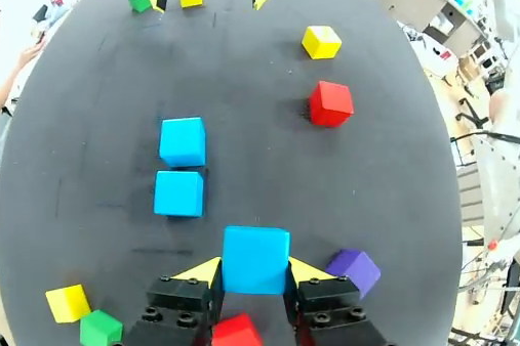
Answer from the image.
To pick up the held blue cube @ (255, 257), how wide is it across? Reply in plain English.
Approximately 1.2 inches.
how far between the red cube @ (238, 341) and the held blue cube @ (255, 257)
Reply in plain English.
About 3.3 inches, straight-line.
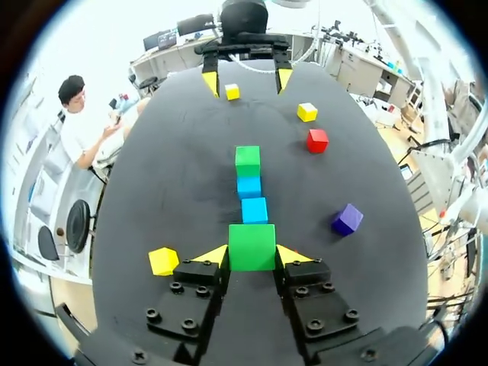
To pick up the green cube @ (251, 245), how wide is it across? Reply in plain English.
Approximately 1.2 inches.
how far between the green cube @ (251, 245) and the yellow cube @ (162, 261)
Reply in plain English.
About 5.6 inches, straight-line.
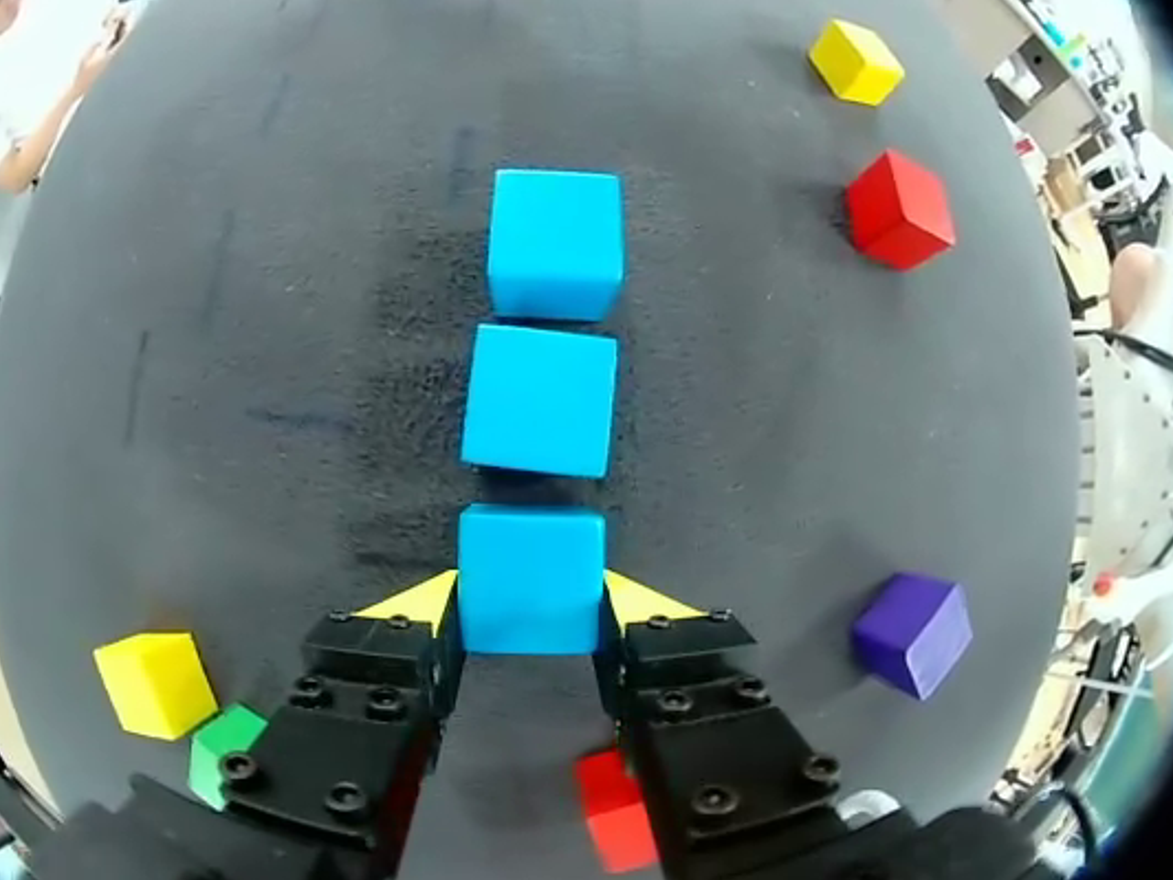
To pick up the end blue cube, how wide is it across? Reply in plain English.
Approximately 1.2 inches.
